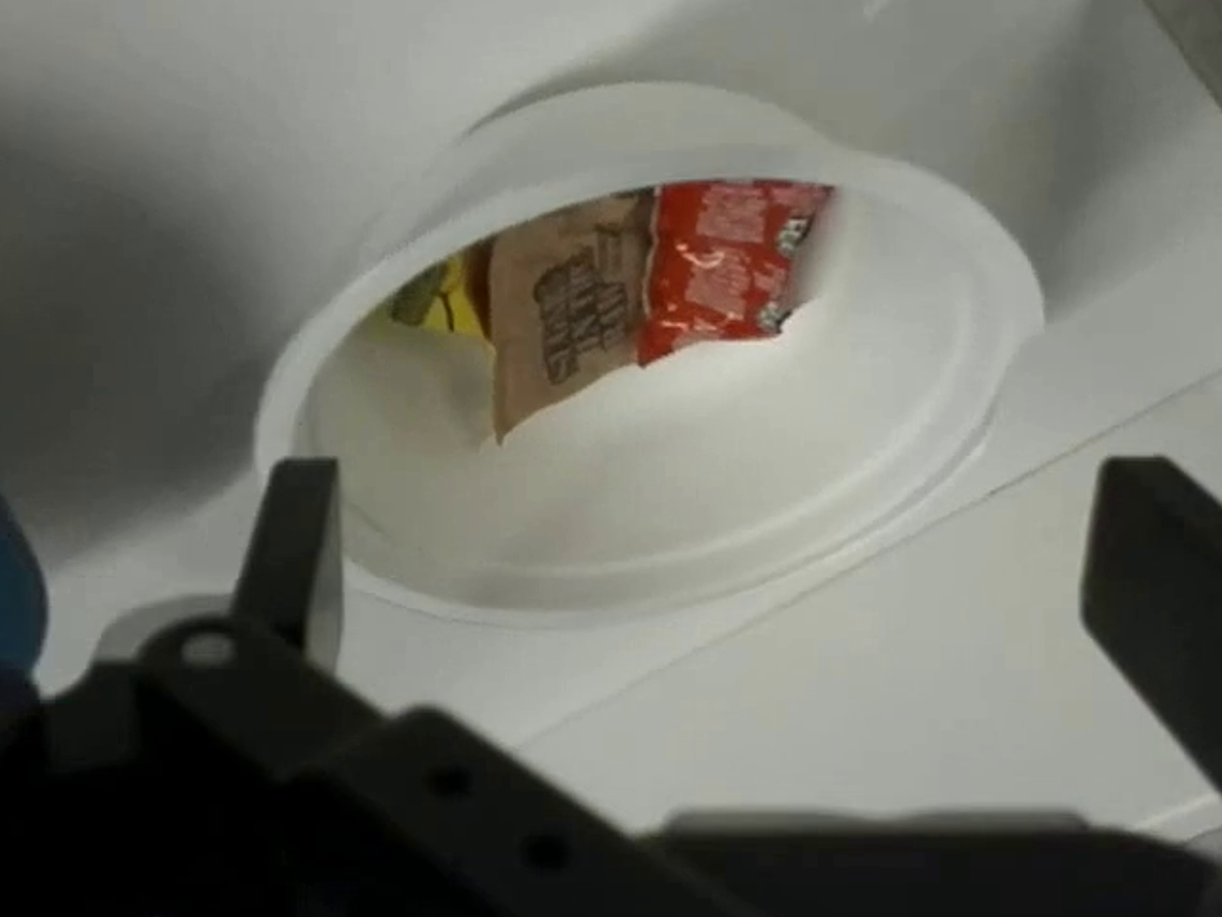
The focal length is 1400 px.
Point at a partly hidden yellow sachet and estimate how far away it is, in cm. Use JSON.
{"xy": [452, 298], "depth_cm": 29.3}
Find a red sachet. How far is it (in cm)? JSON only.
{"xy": [731, 267], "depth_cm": 30.2}
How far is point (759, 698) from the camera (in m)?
0.513
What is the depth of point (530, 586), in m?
0.328
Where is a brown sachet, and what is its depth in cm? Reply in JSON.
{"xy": [572, 317], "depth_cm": 31.1}
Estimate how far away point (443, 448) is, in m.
0.323
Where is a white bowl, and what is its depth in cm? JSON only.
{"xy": [681, 473], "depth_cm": 34.0}
